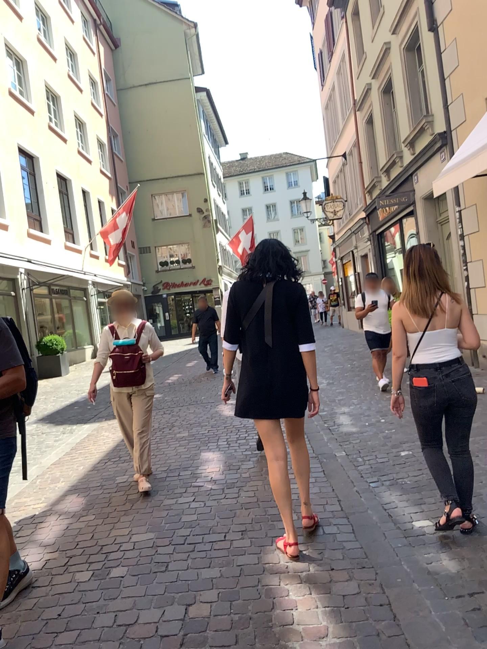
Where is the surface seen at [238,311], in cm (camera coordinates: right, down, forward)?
(-3, -6, 302)

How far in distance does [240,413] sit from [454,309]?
4.10ft

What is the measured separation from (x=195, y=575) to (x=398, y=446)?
2502 mm

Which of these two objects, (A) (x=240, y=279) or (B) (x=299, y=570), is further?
(A) (x=240, y=279)

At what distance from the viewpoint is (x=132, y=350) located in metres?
4.22

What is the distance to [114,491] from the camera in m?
4.13

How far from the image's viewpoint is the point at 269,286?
2.86 m

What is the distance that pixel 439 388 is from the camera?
2873 millimetres

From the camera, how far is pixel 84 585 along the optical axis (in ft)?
8.89

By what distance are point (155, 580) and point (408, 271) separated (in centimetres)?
206

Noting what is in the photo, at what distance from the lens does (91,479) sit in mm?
4527

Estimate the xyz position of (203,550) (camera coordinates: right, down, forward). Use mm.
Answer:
(-228, 1249, 2982)

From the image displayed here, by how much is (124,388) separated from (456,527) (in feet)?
8.28

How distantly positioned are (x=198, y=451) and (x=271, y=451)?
219 centimetres

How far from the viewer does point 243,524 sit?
329cm

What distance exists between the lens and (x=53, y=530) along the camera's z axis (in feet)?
11.5

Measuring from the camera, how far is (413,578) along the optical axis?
2531 millimetres

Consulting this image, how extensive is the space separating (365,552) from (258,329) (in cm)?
129

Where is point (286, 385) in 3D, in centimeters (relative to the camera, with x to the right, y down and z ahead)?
(22, 33, 287)
